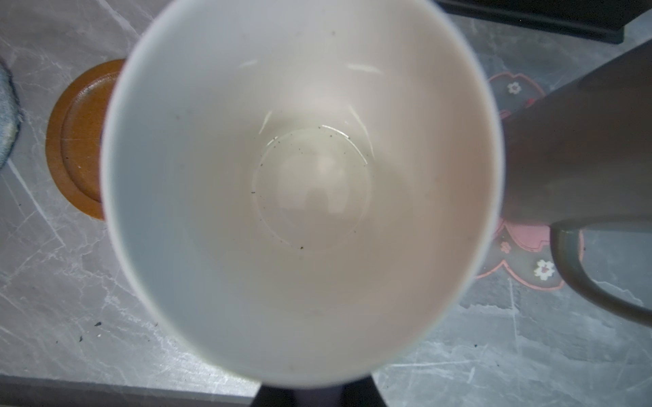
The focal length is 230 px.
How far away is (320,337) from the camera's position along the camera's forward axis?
0.235ft

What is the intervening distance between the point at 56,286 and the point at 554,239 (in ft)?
1.10

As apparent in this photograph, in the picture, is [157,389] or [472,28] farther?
[472,28]

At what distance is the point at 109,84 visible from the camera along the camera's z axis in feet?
0.53

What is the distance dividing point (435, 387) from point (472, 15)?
0.878ft

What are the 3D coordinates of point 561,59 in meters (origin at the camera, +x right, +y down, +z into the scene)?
(0.195, -0.103, 0.183)

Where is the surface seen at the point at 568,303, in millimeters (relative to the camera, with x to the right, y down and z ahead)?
(186, 74, 170)

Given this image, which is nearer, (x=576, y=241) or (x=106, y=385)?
(x=576, y=241)

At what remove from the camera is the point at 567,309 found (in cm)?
17.0

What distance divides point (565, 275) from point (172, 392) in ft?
0.85

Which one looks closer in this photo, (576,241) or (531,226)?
(576,241)

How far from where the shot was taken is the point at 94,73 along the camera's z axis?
0.16 meters

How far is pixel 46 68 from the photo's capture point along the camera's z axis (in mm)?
173

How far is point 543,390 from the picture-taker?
16.5cm

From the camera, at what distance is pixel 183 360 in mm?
161

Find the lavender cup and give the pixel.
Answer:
[303, 176]

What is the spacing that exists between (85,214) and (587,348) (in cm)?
37.8

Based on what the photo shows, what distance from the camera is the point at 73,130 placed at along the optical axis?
160 mm
